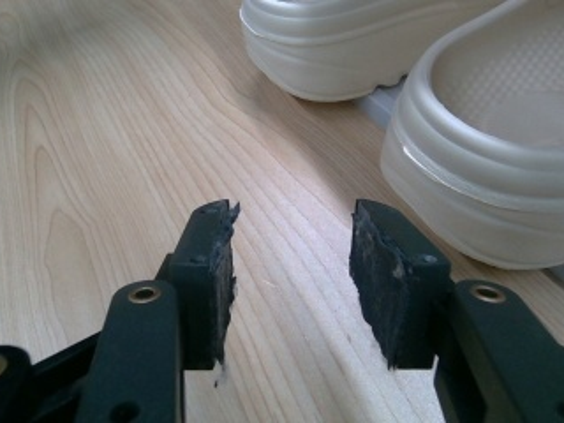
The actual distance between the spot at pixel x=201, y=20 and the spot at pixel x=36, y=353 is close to 25 centimeters.
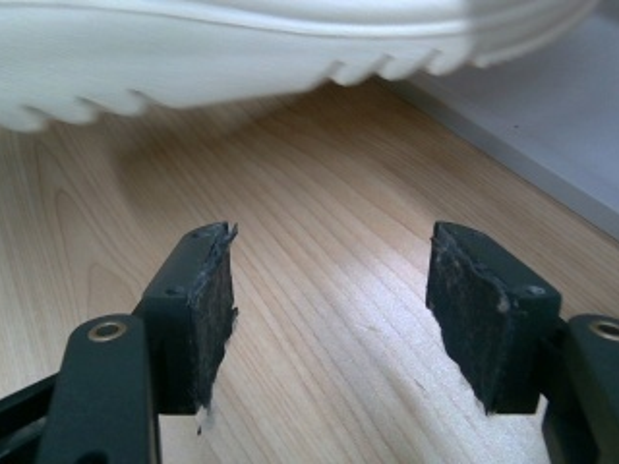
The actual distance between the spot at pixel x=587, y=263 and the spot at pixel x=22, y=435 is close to 18 centimeters.
